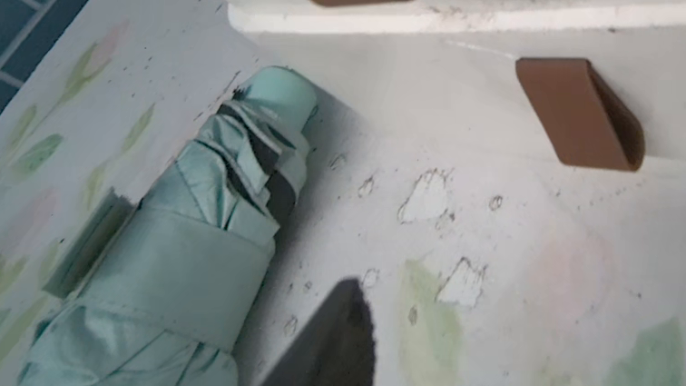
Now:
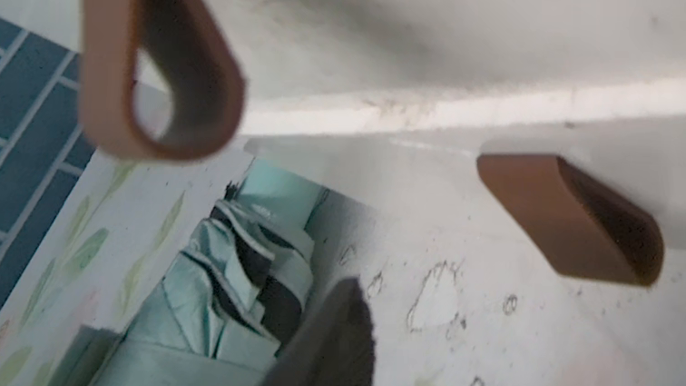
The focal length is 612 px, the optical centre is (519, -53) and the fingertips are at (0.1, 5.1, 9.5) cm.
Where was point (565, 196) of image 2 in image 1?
[588, 93]
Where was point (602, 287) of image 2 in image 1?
[586, 184]
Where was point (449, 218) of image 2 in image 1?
[448, 129]
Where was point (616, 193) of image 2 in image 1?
[619, 98]
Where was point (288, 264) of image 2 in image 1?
[290, 161]
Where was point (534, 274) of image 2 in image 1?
[519, 179]
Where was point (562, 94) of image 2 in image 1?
[608, 8]
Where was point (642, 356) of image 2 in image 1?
[610, 240]
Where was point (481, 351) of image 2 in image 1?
[468, 237]
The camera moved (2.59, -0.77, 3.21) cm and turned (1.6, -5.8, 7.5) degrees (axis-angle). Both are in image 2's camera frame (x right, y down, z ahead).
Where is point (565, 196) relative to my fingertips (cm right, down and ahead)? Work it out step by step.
In image 1: (588, 93)
Lens distortion: small
Without the rotation = (588, 93) rotated by (-1.6, 5.8, -7.5) degrees = (672, 99)
Disparity in x = 672 − 565 = 107 px
Pixels from centre = 672 − 519 = 153 px
Depth = (focal length × move right − pixels from centre × move ahead) ÷ disparity = (612 × 2.59 − 153 × 3.21) ÷ 107 = (1585.08 − 491.13) ÷ 107 = 1093.95 ÷ 107 = 10.2 cm
Right of the camera ≈ 0.8 cm
Down from the camera ≈ 3.9 cm
From the fingertips = (right, down, depth) − fingertips = (0.8, 3.9, 10.2) − (0.1, 5.1, 9.5) = (0.7, -1.2, 0.7) cm
Would the fingertips close on that exact spot? maybe
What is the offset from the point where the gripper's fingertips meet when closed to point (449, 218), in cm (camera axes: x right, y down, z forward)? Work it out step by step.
In image 1: (448, 129)
Lens distortion: small
Without the rotation = (448, 129) rotated by (-1.6, 5.8, -7.5) degrees = (535, 151)
Disparity in x = 535 − 449 = 86 px
Pixels from centre = 535 − 519 = 16 px
Depth = (focal length × move right − pixels from centre × move ahead) ÷ disparity = (612 × 2.59 − 16 × 3.21) ÷ 86 = (1585.08 − 51.36) ÷ 86 = 1533.72 ÷ 86 = 17.8 cm
Right of the camera ≈ -2.1 cm
Down from the camera ≈ 7.4 cm
From the fingertips = (right, down, depth) − fingertips = (-2.1, 7.4, 17.8) − (0.1, 5.1, 9.5) = (-2.2, 2.3, 8.3) cm
Would the fingertips close on that exact spot? no
